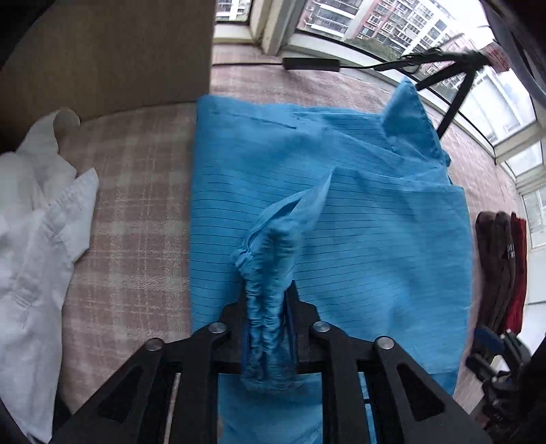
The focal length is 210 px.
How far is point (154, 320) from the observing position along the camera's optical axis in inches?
5.38

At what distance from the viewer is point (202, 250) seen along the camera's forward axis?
12.8cm

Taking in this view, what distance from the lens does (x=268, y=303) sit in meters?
0.10

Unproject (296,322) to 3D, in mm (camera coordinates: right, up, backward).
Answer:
(11, -41, -86)

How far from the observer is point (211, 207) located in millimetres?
135

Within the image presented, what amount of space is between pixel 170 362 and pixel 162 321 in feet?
0.30

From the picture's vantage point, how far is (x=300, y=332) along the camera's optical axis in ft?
0.26

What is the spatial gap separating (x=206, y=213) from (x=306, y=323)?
0.301ft

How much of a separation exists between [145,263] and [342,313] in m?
0.16

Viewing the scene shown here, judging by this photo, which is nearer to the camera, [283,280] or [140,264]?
[283,280]

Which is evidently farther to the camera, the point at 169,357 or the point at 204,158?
the point at 204,158

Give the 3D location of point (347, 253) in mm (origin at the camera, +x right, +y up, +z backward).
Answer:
(57, -18, -147)

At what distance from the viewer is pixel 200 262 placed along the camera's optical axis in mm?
127

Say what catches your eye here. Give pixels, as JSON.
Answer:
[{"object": "checked cloth", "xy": [136, 204]}, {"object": "blue garment", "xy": [341, 218]}, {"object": "crumpled white shirt", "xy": [37, 218]}]

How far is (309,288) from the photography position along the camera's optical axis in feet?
0.46

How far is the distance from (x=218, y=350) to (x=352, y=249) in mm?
118

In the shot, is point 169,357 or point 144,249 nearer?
point 169,357

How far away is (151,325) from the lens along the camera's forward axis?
135 mm
